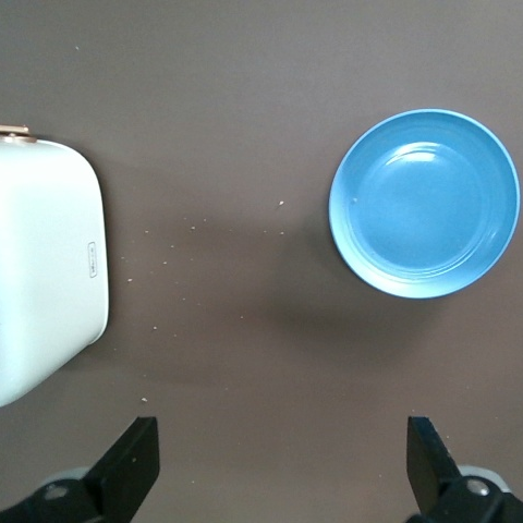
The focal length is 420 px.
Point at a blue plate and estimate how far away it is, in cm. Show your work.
Position in the image: (424, 201)
Endpoints: (329, 203), (519, 203)
Span in the image = 519 − 329 = 190 px
Actual span ≈ 19.7 cm
Depth = focal length × actual span ÷ span in the image = 420 × 19.7 ÷ 190 = 43.5 cm
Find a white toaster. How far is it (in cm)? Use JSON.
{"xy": [32, 247], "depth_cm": 34.4}
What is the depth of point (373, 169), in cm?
44.7
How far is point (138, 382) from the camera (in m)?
0.524
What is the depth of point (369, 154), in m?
0.437
